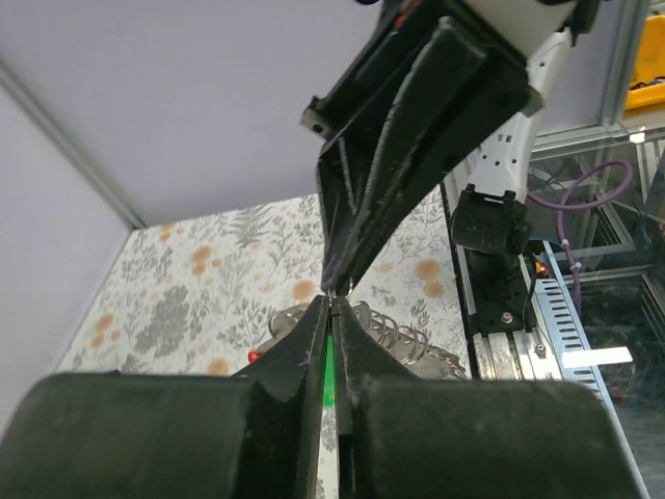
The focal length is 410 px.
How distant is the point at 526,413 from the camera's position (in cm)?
3.3

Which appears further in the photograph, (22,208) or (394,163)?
(22,208)

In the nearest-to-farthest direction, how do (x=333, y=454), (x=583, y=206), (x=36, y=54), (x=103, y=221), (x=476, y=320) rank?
(x=333, y=454)
(x=476, y=320)
(x=583, y=206)
(x=36, y=54)
(x=103, y=221)

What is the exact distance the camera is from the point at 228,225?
2.787 feet

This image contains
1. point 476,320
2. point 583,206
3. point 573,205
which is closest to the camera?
point 476,320

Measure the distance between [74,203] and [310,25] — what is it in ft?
1.97

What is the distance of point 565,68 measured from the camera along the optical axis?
0.66 metres

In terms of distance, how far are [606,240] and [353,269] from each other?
1.752ft

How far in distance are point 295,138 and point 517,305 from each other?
51.3cm

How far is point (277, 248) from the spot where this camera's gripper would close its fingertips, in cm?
61.2

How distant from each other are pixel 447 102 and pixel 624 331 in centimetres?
45.5

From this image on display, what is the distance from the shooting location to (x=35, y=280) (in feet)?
2.40

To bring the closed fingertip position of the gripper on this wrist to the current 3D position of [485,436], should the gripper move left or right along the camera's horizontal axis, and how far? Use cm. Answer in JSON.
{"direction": "right", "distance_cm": 1.6}

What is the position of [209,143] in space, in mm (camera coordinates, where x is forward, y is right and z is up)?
(818, -255, 225)

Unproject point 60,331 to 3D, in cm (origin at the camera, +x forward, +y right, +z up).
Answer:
(76.1, -52.2, -14.5)

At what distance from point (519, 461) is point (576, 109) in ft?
2.78

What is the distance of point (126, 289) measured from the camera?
31.88 inches

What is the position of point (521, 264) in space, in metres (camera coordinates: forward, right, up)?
(0.573, 0.265, -0.014)

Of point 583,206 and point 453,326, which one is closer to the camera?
point 453,326

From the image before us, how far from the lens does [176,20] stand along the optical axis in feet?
2.12

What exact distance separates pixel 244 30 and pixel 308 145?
23.2 cm

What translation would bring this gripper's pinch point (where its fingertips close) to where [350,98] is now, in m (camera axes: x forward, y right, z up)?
(0.057, 0.012, 0.099)

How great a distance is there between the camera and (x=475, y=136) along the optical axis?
0.18 metres

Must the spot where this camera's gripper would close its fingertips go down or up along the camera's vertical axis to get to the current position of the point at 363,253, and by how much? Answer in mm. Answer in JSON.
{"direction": "up", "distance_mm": 19}

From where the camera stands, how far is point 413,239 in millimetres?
669

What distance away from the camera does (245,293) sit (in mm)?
702

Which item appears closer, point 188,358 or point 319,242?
point 188,358
